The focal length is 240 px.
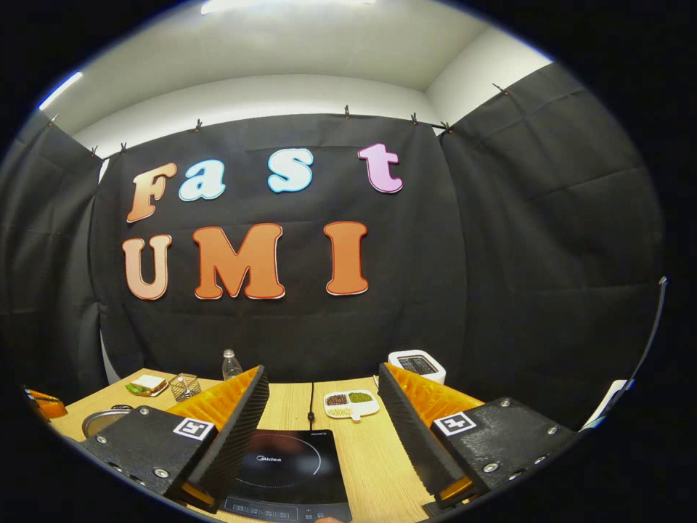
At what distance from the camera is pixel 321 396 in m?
0.647

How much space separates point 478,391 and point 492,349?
0.244 meters

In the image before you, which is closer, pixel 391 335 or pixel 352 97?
pixel 391 335

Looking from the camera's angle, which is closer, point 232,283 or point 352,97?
point 232,283

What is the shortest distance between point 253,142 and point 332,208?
0.537m

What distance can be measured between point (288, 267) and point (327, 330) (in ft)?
1.041

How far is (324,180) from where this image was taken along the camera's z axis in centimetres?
91.6

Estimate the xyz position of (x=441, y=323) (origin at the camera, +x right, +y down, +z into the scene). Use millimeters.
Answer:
(423, 309, 951)

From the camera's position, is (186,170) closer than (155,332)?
No

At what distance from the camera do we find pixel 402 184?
0.999 m

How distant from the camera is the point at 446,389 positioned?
98 mm

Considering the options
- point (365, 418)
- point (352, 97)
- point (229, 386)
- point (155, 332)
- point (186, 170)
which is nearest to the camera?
point (229, 386)

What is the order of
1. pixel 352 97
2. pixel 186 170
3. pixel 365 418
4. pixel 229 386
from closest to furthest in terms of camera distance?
1. pixel 229 386
2. pixel 365 418
3. pixel 186 170
4. pixel 352 97

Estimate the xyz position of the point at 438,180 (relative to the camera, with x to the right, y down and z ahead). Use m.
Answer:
(0.456, -0.448, 1.021)

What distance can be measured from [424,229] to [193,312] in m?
1.064

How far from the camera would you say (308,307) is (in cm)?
86.6

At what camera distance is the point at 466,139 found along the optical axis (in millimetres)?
933

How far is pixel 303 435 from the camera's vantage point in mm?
382

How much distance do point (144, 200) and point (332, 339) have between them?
1142 mm

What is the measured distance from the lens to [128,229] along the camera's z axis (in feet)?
2.361

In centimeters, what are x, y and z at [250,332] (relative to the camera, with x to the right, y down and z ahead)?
(-38.1, 31.8, 81.4)

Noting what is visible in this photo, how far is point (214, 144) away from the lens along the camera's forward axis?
2.784ft

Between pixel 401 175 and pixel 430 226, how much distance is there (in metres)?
0.301
